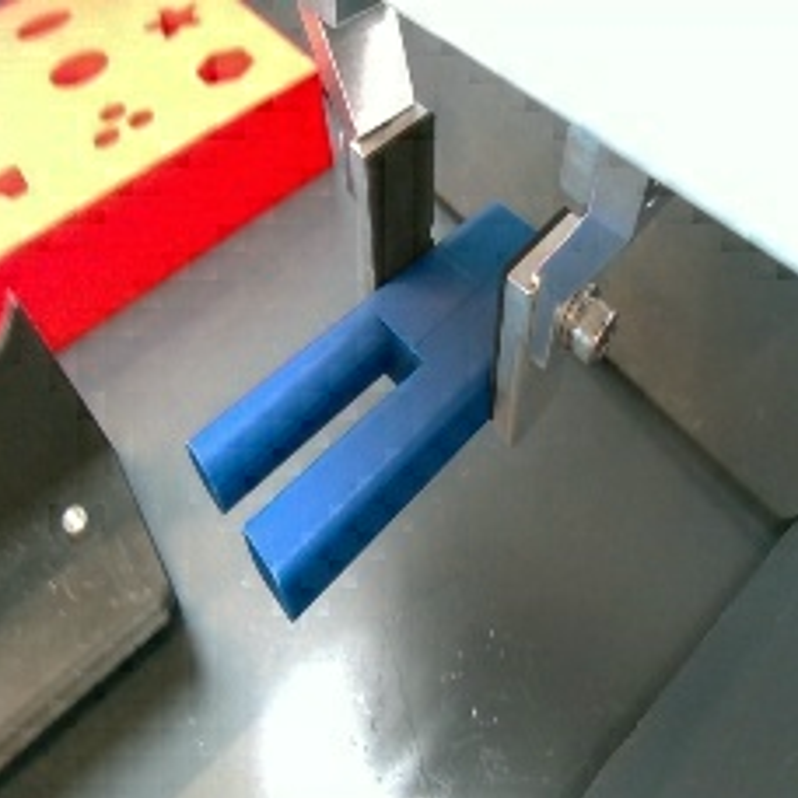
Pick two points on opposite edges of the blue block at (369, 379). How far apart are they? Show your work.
Real span ~ 3.8 cm
Edge pixels: (326, 336), (447, 458)
Apparent span = sqrt((447 - 326)**2 + (458 - 336)**2) = 172 px
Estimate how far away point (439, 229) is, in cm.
32.6
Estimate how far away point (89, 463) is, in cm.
25.3
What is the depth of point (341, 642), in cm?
21.6
